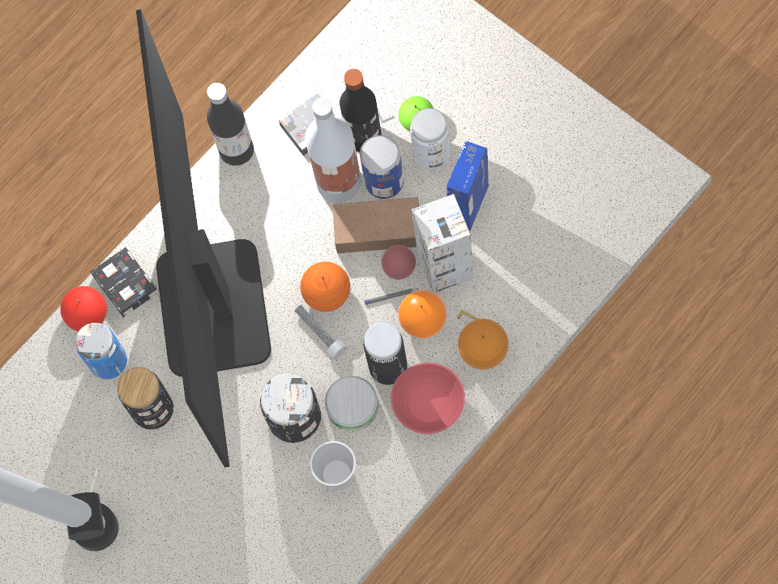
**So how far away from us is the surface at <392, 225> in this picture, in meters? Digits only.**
3.10

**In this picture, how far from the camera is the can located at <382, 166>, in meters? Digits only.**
3.05

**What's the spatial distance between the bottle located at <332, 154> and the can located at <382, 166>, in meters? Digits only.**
0.10

